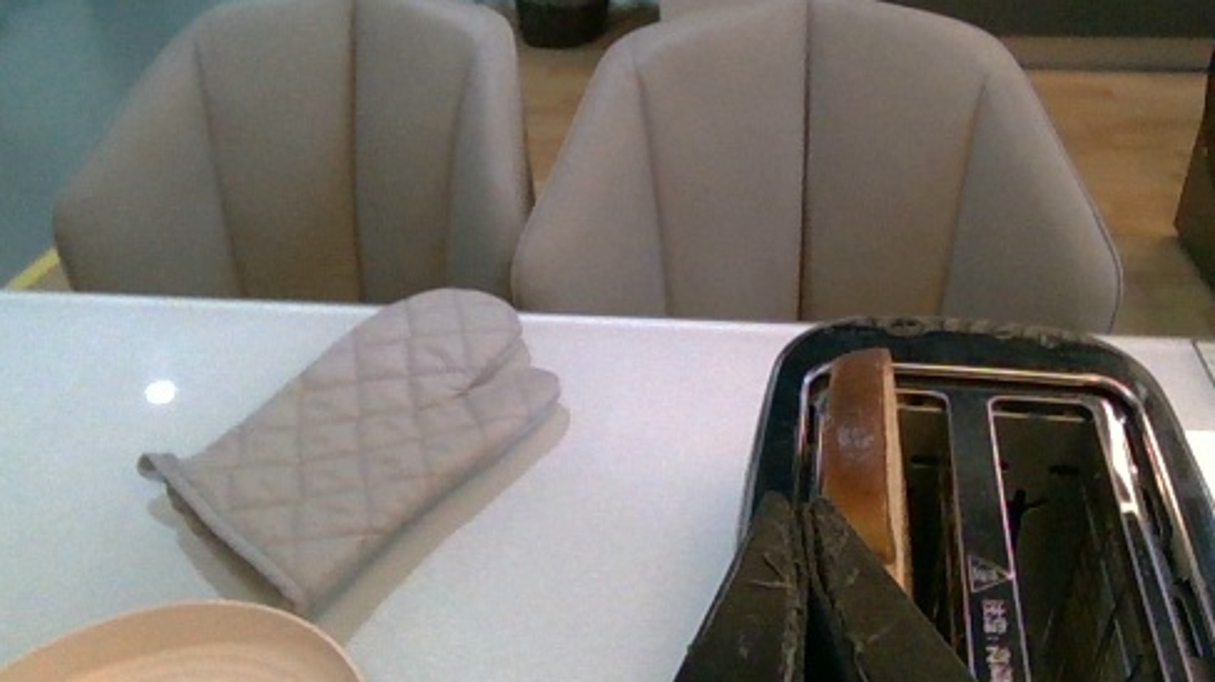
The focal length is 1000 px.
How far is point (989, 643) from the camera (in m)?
0.281
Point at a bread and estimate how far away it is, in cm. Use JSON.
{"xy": [860, 461], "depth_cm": 29.9}
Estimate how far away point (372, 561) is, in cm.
55.4
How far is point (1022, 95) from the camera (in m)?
0.854
